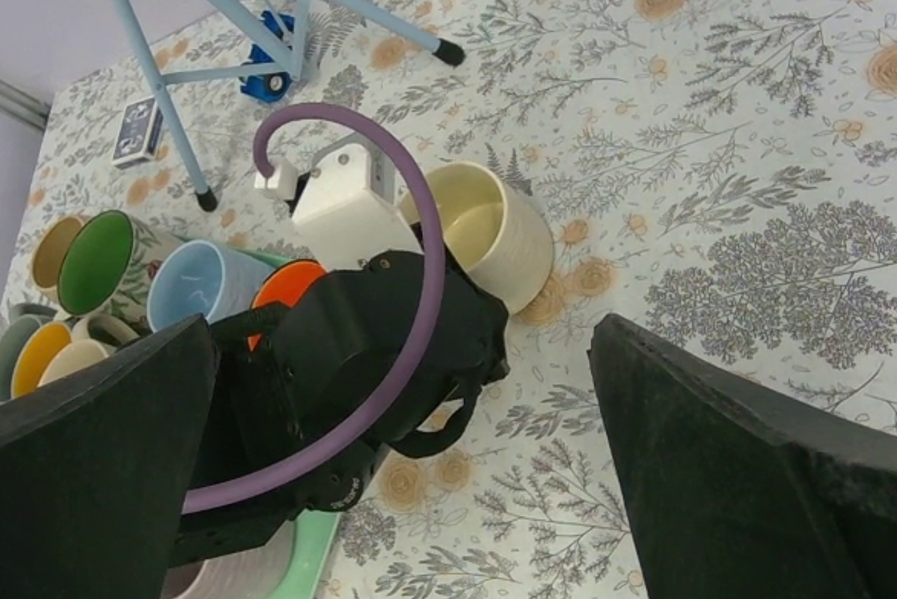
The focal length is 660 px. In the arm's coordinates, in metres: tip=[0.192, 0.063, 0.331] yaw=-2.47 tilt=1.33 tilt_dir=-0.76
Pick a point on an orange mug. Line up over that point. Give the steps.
Orange mug: at (282, 285)
Where the gripper would land: (668, 465)
Error right in the image ~ -0.252 m
Error up in the image ~ 0.140 m
Image right, in the arm's axes = (cos(yaw), sin(yaw)) = (cos(-2.47), sin(-2.47)) = (-0.783, -0.622)
Image up, in the arm's axes = (-sin(yaw), cos(yaw)) = (0.622, -0.783)
Move = error right * image right + error up * image up = -0.252 * (-0.783, -0.622) + 0.140 * (0.622, -0.783) = (0.284, 0.047) m
Goal = tip + move = (0.192, 0.063) + (0.284, 0.047) = (0.476, 0.110) m
Length of the move = sqrt(0.284**2 + 0.047**2) = 0.288 m
Lined up already (within 0.02 m)? 0.288 >= 0.02, so no
